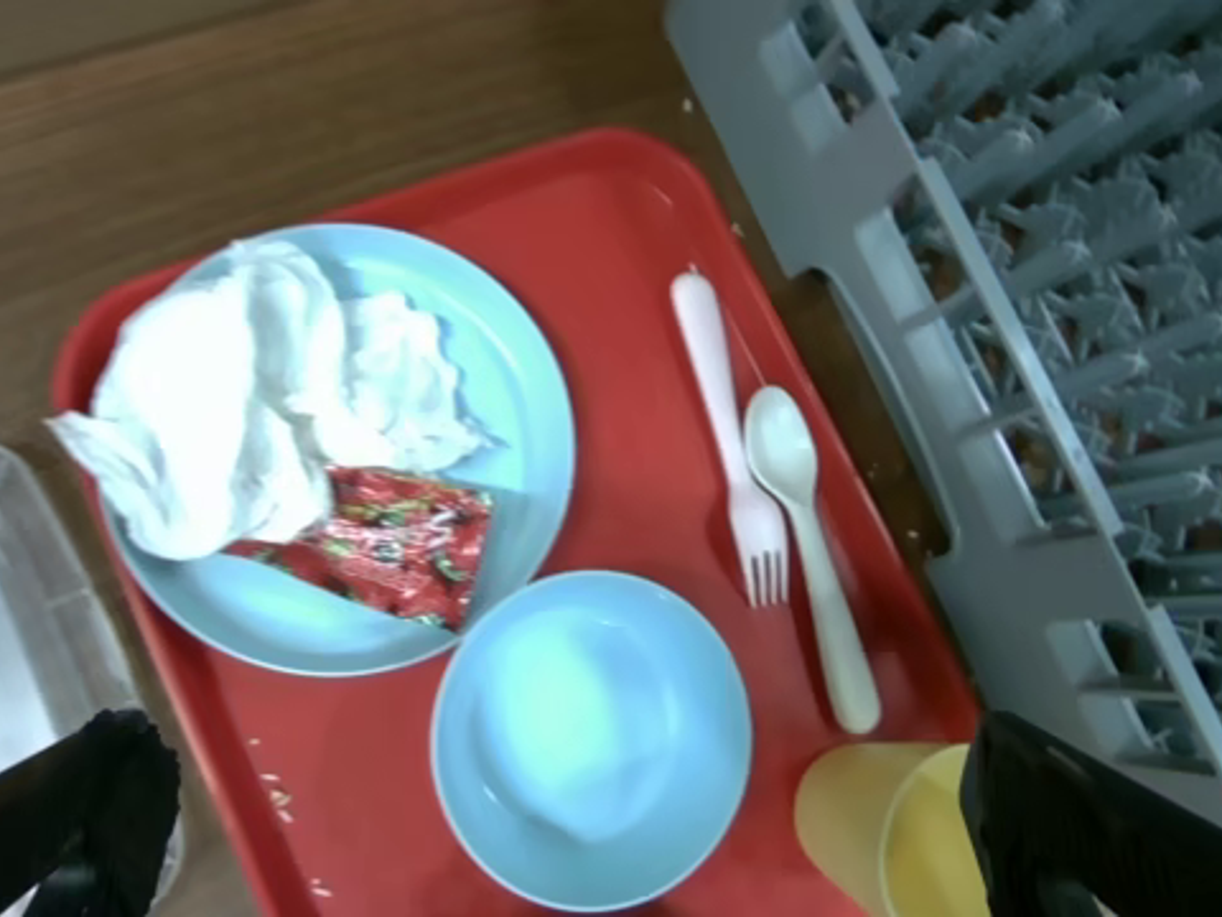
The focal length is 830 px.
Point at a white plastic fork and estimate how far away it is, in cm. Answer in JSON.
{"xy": [752, 510], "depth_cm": 36.8}
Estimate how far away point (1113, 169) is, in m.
0.455
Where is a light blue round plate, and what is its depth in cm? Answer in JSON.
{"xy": [594, 737], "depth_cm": 34.3}
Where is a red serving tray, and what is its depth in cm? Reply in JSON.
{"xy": [586, 215], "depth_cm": 39.2}
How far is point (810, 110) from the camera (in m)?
0.360
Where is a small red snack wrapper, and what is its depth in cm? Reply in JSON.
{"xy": [395, 548], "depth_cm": 32.6}
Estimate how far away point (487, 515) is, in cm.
33.0
